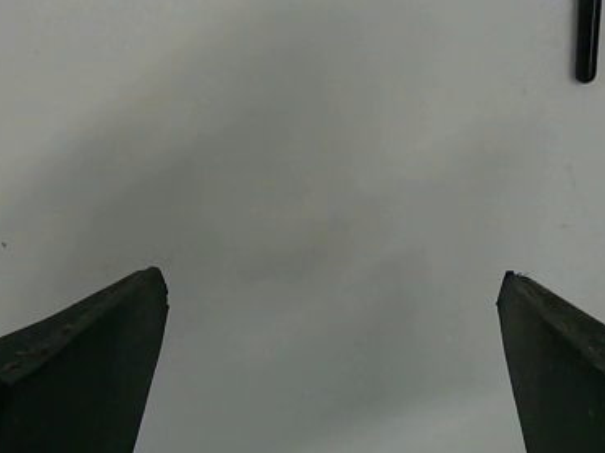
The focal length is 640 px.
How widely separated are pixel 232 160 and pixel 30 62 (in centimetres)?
6.7

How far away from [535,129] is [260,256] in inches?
3.78

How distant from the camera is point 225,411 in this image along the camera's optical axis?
0.242 m

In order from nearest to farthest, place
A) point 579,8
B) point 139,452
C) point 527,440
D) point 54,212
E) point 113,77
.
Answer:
point 527,440, point 579,8, point 113,77, point 54,212, point 139,452

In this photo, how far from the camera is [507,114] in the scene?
0.598ft

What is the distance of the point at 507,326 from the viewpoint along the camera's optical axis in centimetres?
14.2

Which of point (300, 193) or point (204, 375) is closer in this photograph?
point (300, 193)

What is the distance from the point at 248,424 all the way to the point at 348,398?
40mm

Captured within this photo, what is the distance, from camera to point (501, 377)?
218mm

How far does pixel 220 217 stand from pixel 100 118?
0.158 ft

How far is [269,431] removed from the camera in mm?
242

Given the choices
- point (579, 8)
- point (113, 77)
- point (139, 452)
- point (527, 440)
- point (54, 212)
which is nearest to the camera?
point (527, 440)

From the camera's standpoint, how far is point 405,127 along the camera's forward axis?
0.189 m

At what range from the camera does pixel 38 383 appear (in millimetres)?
97

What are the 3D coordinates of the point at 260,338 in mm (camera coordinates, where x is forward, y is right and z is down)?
(226, -14, 39)

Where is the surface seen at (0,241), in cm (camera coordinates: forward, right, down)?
(22.7, -10.2, 0.5)

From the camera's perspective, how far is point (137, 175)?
0.684 ft

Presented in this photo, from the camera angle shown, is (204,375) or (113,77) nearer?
(113,77)

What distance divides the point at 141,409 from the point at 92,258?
0.314 ft

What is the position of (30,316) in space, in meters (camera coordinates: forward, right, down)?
(0.238, -0.097, 0.032)

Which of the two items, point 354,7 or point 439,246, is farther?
point 439,246

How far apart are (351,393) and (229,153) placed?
0.096 m

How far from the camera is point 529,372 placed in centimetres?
12.3
